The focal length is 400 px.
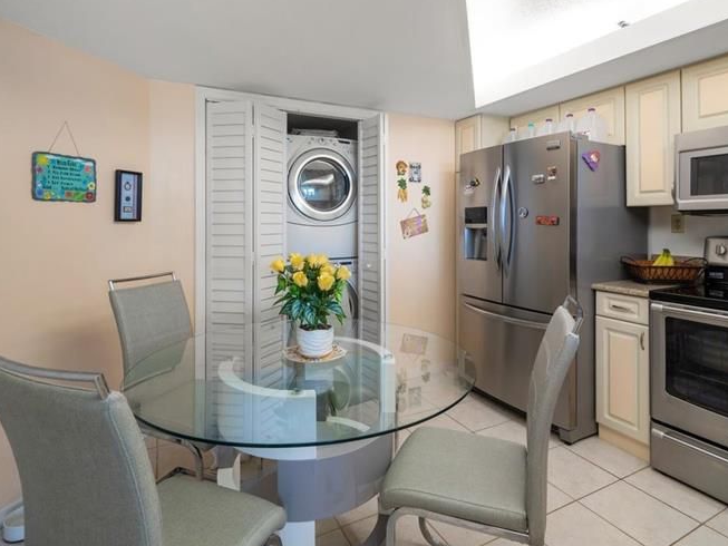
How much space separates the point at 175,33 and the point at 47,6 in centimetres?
46

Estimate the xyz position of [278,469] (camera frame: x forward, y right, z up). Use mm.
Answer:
(1345, -269, -608)

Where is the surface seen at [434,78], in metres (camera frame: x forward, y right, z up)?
(2.31, 0.43, 1.19)

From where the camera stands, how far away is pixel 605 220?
2372 mm

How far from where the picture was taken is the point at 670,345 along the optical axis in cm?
203

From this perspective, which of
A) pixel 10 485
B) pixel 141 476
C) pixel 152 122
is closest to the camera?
pixel 141 476

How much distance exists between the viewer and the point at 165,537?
1.07 metres

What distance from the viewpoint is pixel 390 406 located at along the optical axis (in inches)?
52.0

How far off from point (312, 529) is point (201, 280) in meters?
1.67

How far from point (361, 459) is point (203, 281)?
1622mm

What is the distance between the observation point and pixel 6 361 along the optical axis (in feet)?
2.51

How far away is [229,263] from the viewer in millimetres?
2566

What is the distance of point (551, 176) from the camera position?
7.62 ft

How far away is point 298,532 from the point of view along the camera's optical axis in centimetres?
131

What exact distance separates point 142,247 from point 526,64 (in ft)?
9.03

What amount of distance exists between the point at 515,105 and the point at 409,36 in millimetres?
1411

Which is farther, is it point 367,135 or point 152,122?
point 367,135

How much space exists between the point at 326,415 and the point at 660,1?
2510 millimetres

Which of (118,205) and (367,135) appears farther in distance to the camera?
(367,135)

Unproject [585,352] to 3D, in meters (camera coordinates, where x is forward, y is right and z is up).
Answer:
(2.41, 1.30, -0.45)

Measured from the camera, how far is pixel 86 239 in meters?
2.02

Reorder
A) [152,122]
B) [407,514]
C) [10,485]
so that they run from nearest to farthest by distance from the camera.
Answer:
1. [407,514]
2. [10,485]
3. [152,122]

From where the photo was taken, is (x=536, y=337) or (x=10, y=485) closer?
(x=10, y=485)
